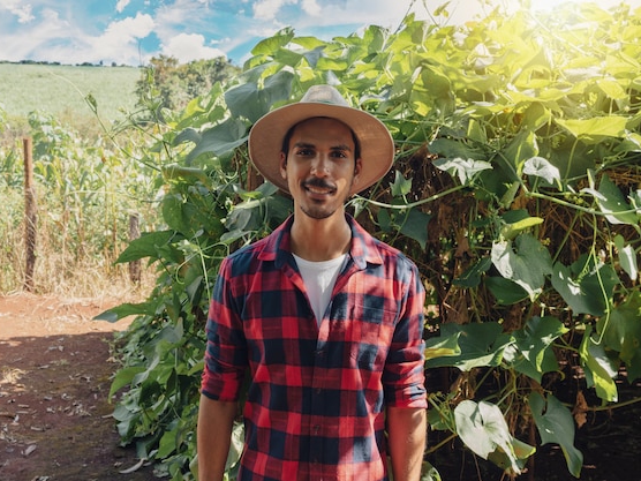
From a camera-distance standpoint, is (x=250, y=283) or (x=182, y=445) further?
(x=182, y=445)

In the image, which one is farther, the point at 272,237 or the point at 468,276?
the point at 468,276

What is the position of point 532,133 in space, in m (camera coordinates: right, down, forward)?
(0.53, -0.27, 1.78)

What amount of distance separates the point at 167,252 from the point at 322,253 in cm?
89

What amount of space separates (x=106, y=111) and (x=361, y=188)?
32.0 metres

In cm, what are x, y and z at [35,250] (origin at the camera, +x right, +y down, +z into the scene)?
(-290, 11, 721)

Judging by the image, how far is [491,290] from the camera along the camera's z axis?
6.34ft

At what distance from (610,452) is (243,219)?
197 cm

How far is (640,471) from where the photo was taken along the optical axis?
288cm

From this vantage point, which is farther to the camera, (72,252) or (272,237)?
(72,252)

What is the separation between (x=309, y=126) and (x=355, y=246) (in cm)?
29

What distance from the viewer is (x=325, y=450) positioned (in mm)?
1525

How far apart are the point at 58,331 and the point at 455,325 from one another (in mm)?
4661

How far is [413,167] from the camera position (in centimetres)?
208

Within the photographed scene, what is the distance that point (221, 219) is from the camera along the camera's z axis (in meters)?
2.36

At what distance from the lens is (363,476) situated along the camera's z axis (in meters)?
1.56

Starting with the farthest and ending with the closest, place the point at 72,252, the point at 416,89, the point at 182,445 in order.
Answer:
1. the point at 72,252
2. the point at 182,445
3. the point at 416,89

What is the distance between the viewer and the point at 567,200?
6.71 ft

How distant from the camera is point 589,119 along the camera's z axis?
1790mm

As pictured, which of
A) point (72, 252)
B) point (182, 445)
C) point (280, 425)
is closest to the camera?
point (280, 425)

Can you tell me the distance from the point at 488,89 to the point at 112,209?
6.29m

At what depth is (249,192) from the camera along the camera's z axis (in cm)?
205

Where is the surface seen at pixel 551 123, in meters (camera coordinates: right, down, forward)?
(0.64, -0.32, 1.99)
